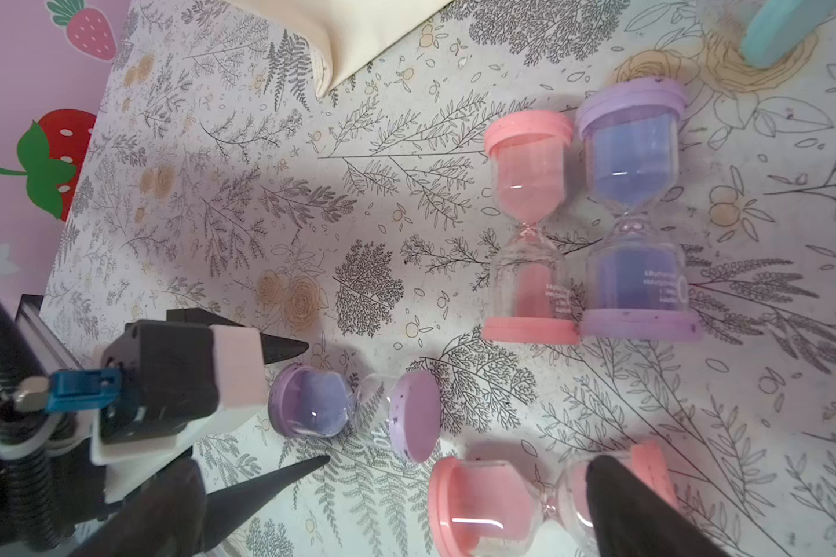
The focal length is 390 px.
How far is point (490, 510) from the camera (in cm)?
17.6
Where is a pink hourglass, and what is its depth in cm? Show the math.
Pixel: (528, 139)
Opposite edges: (530, 111), (530, 342)
Apparent size = 342 − 111 = 231 px
Actual size ≈ 10.0 cm
Depth = focal length × actual size / apparent size = 390 × 10.0 / 231 = 16.9 cm
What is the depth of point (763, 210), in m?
0.166
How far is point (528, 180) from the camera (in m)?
0.188
